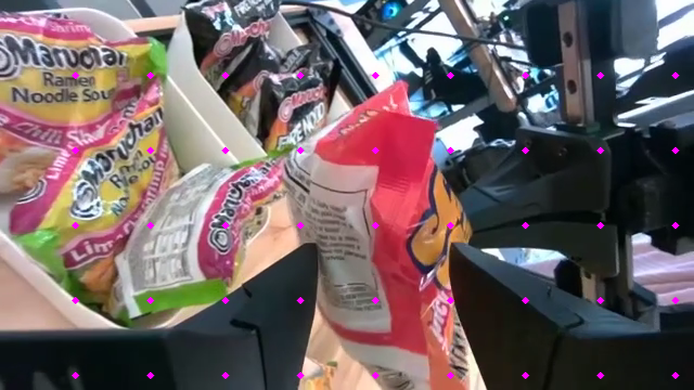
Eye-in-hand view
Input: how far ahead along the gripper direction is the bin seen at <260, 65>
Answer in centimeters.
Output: The along-axis distance from the fingertips to the bin seen at <260, 65> works out to 24.6cm.
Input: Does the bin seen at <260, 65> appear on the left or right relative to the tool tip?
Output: To bring the tool in line with the bin seen at <260, 65>, nudge it left.
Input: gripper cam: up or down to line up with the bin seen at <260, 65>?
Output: For the fingers to point right at the bin seen at <260, 65>, the wrist-cam view says move up.
